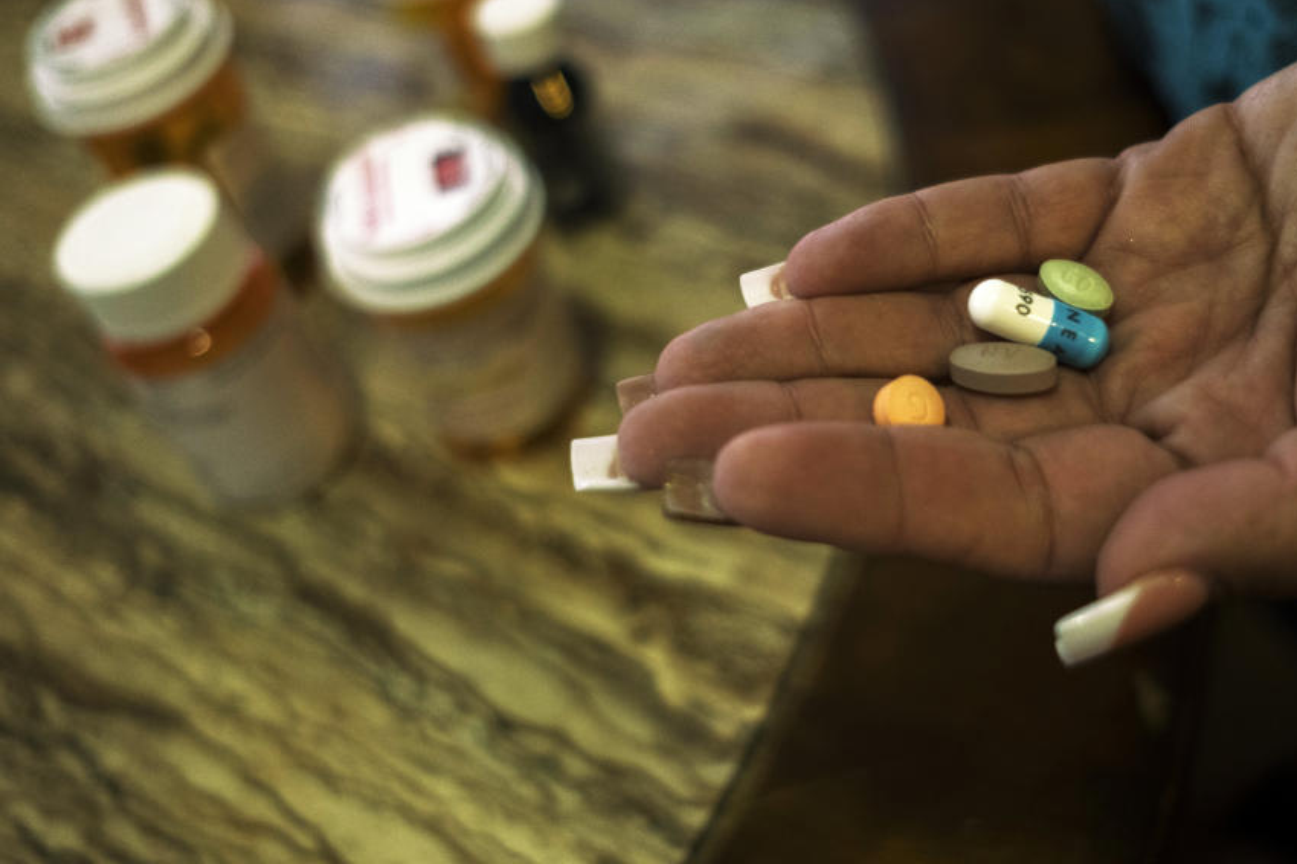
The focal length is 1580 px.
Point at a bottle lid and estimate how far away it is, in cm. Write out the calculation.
Position in the image: (426, 214)
Endpoints: (324, 260), (531, 168)
Span in the image = sqrt((531 - 324)^2 + (260 - 168)^2) = 227 px
Actual span ≈ 3.7 cm
Depth = focal length * actual span / span in the image = 1580 * 3.7 / 227 = 25.8 cm
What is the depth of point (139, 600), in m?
0.27
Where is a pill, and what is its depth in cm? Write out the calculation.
Position in the image: (1038, 322)
Endpoints: (971, 295), (1108, 350)
Span in the image = sqrt((1108 - 971)^2 + (350 - 295)^2) = 148 px
Actual span ≈ 2.1 cm
Depth = focal length * actual span / span in the image = 1580 * 2.1 / 148 = 22.4 cm
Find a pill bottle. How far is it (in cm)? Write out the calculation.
Position in the image: (455, 277)
Endpoints: (391, 130), (522, 441)
Span in the image = sqrt((522 - 391)^2 + (441 - 130)^2) = 337 px
Actual span ≈ 5.6 cm
Depth = focal length * actual span / span in the image = 1580 * 5.6 / 337 = 26.3 cm
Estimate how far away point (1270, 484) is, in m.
0.19
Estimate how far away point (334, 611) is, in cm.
26.2
